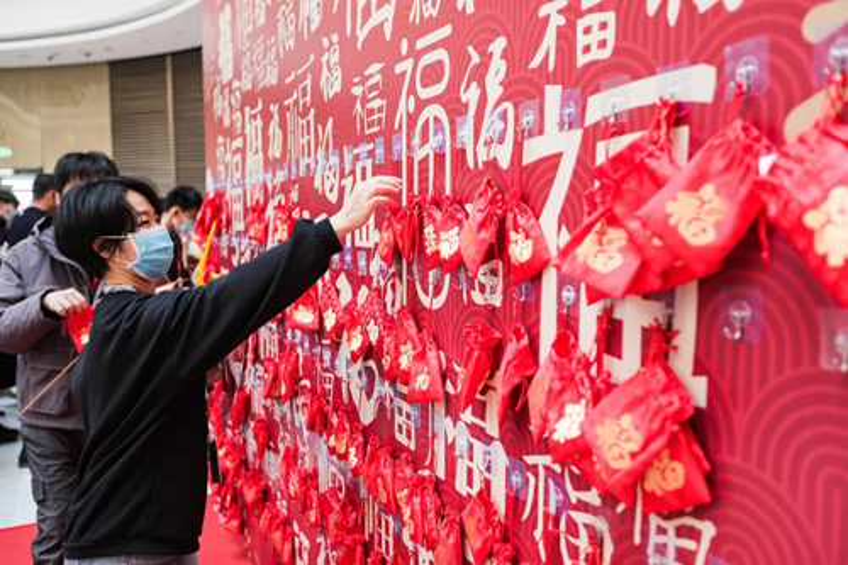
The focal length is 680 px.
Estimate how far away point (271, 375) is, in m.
2.256
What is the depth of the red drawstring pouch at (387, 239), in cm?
146.6
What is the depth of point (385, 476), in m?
1.488
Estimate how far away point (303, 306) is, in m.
1.964
